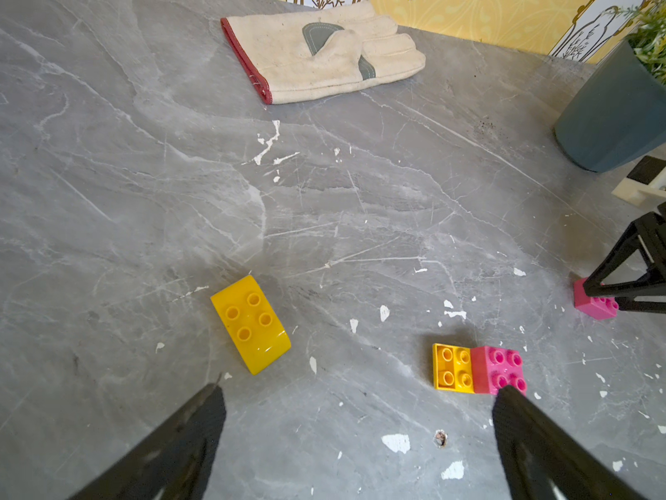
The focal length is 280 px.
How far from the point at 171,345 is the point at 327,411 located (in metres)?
0.119

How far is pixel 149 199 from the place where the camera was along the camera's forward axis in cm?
24.4

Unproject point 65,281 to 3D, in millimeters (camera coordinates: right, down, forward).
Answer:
(-184, 20, 210)

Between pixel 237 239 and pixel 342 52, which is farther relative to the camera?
pixel 342 52

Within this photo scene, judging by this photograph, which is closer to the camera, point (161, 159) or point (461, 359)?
point (461, 359)

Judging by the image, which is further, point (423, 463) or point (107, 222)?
point (107, 222)

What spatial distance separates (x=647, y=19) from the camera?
0.945 feet

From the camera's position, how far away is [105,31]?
0.303 metres

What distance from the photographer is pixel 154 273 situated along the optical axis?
223mm

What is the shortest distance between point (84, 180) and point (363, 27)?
372 mm

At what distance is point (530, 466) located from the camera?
76mm

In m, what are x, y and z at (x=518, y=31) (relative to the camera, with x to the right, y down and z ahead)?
(0.361, -0.398, 0.502)

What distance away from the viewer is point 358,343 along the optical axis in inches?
9.09

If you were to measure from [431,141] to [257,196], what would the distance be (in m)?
0.225

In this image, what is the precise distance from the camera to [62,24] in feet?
0.965

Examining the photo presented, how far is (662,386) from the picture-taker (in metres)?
0.271

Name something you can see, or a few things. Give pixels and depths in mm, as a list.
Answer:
- loose yellow oblong brick (251, 324): 203 mm

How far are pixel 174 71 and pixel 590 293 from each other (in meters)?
0.483
